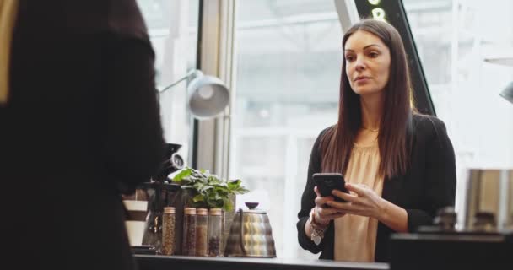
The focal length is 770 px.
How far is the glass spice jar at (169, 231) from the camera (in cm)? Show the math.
Edges: (169, 206), (167, 255)
Actual size ≈ 17.9 cm
Size in pixels = √((169 − 167)² + (255 − 206)²) = 49 px
Depth = focal length × actual size ÷ size in pixels = 770 × 17.9 ÷ 49 = 281.3 cm
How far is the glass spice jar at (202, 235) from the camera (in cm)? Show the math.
Edges: (202, 208), (201, 256)
Actual size ≈ 17.4 cm
Size in pixels = √((202 − 201)² + (256 − 208)²) = 48 px
Depth = focal length × actual size ÷ size in pixels = 770 × 17.4 ÷ 48 = 279.1 cm
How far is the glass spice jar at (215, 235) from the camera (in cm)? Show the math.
Edges: (215, 208), (215, 256)
Actual size ≈ 17.6 cm
Size in pixels = 256 − 208 = 48 px
Depth = focal length × actual size ÷ size in pixels = 770 × 17.6 ÷ 48 = 282.3 cm
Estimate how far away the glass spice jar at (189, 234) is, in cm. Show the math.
Edges: (189, 207), (188, 255)
Actual size ≈ 17.7 cm
Size in pixels = √((189 − 188)² + (255 − 207)²) = 48 px
Depth = focal length × actual size ÷ size in pixels = 770 × 17.7 ÷ 48 = 283.9 cm
